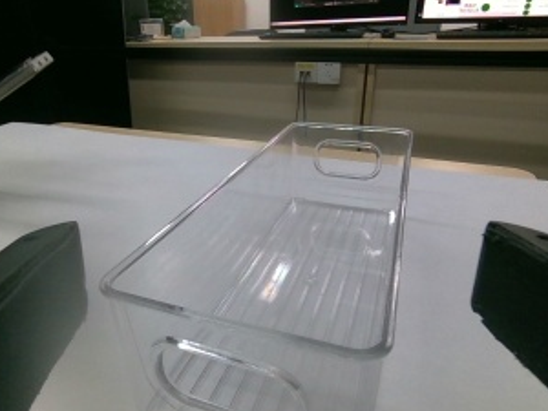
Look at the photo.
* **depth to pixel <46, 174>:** 440 millimetres
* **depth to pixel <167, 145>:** 541 millimetres
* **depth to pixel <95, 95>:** 1449 millimetres
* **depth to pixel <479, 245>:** 309 millimetres
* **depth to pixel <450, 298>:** 253 millimetres
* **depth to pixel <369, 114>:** 1568 millimetres
